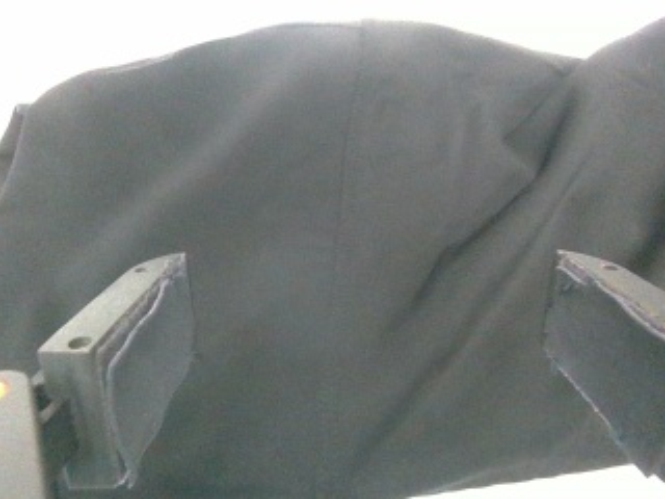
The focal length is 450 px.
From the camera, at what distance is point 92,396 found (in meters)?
0.065

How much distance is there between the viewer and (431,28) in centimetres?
21.5

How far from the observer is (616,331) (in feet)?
0.263

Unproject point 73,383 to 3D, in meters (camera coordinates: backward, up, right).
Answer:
(-0.065, -0.020, -0.038)

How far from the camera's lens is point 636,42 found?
229 millimetres

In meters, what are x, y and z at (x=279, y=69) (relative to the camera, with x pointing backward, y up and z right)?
(-0.192, 0.077, -0.023)

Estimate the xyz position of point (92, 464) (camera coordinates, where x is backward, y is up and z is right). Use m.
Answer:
(-0.069, -0.034, -0.038)

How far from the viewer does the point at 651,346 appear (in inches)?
2.85

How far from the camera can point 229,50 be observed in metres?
0.191

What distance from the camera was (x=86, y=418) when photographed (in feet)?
0.219

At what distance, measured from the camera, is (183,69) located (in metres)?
0.184

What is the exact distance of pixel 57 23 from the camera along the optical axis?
0.635 ft

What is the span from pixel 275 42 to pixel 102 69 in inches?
2.86
